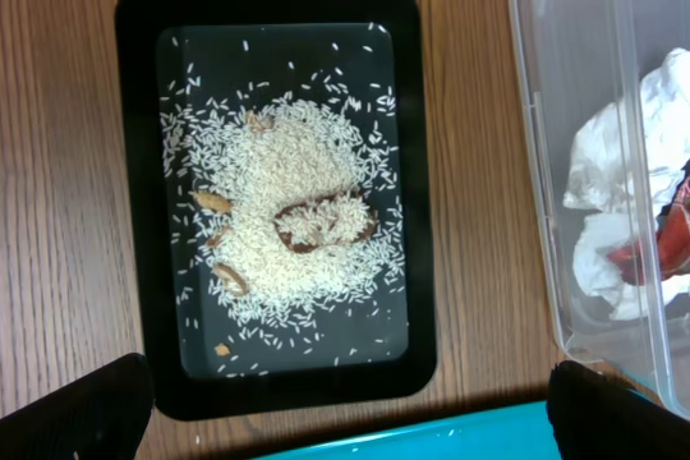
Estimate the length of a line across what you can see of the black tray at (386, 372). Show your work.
Real size ≈ 20.9 cm
Edges: (132, 211), (427, 193)
Apparent size = √((427 − 132)² + (211 − 193)²) = 296 px
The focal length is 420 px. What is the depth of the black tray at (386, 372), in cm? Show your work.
Distance = focal length × real size / apparent size = 420 × 20.9 / 296 = 29.7 cm
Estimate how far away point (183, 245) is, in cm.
29.0
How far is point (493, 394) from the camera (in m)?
0.326
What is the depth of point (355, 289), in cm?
30.7
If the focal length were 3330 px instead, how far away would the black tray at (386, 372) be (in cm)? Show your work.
Distance = focal length × real size / apparent size = 3330 × 20.9 / 296 = 235.1 cm
